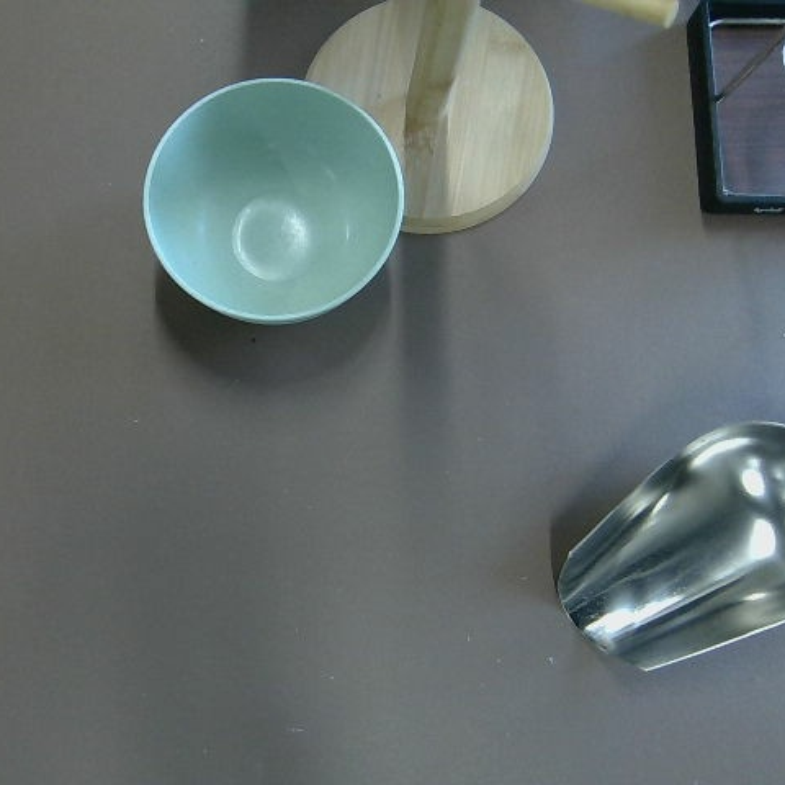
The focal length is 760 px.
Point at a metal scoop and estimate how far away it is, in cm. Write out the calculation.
Position in the image: (697, 548)
Endpoints: (667, 461), (733, 642)
Size in the image = √((733 − 667)² + (642 − 461)²) = 193 px
Physical size ≈ 9.4 cm
Depth = focal length × physical size ÷ size in the image = 760 × 9.4 ÷ 193 = 37.0 cm
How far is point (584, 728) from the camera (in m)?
0.391
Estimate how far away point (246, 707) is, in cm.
39.7
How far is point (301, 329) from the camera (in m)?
0.436
